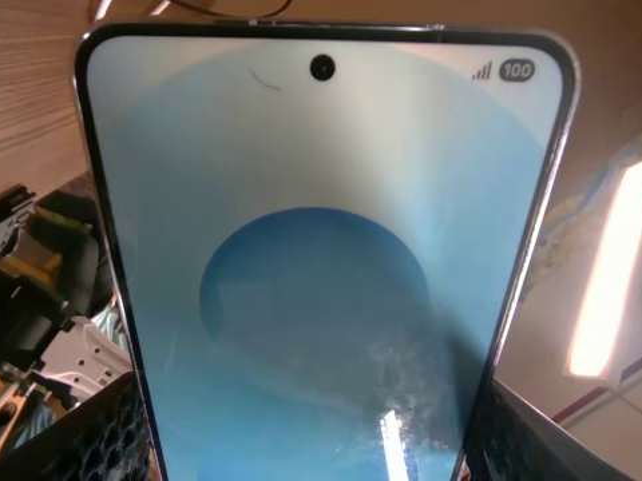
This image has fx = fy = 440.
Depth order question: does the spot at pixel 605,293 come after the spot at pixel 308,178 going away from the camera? yes
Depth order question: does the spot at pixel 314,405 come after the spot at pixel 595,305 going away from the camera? no
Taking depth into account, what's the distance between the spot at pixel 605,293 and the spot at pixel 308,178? They're about 1818 millimeters apart.
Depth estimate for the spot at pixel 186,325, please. Its depth is about 76 millimeters.
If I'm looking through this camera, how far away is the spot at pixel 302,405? About 85 millimeters.
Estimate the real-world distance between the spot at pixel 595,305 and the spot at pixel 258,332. Best guess: 1823 millimeters.
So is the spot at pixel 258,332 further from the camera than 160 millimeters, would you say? no
